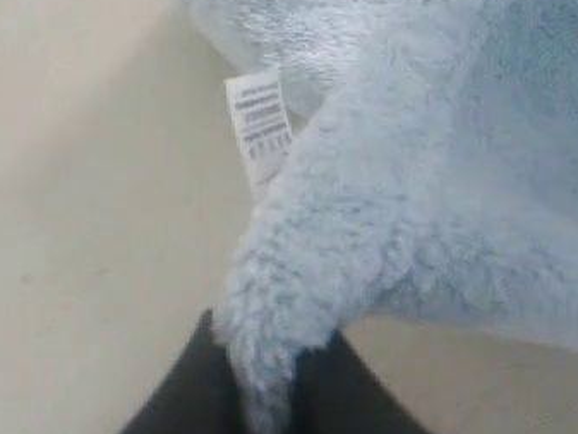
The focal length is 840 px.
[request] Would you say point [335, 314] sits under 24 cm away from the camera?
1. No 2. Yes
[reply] 2
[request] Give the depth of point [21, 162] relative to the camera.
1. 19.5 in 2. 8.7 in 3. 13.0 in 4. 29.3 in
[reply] 3
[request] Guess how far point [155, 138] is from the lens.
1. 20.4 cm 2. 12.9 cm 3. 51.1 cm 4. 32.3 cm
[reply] 4
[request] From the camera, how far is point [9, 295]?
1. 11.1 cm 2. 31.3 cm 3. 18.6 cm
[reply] 2
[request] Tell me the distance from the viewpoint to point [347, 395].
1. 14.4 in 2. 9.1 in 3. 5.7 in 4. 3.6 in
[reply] 4
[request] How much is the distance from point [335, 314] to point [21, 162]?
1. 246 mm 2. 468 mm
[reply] 1
